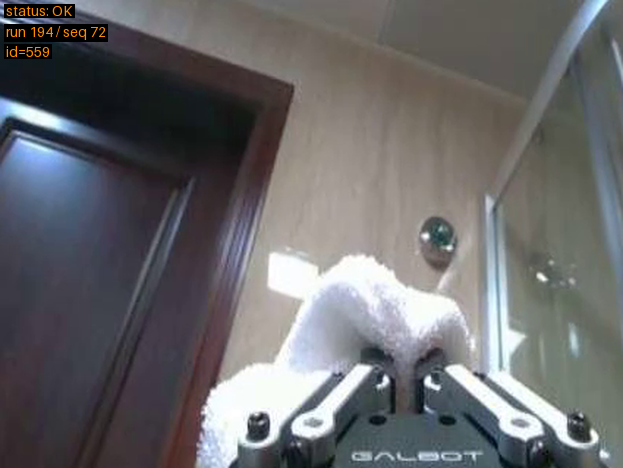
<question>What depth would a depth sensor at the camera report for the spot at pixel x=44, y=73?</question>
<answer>~122.6 centimetres</answer>
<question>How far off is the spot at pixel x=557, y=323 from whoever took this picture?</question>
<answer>~81.6 centimetres</answer>
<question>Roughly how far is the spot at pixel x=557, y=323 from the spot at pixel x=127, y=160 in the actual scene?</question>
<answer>~98.4 centimetres</answer>
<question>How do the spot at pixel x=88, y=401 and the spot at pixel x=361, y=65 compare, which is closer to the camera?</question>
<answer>the spot at pixel x=88, y=401</answer>
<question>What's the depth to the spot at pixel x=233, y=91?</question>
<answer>~116.8 centimetres</answer>
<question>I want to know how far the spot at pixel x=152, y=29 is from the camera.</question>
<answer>~124.6 centimetres</answer>
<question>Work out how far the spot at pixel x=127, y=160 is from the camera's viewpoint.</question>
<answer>~118.9 centimetres</answer>
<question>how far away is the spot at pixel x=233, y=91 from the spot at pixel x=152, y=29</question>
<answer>~26.0 centimetres</answer>
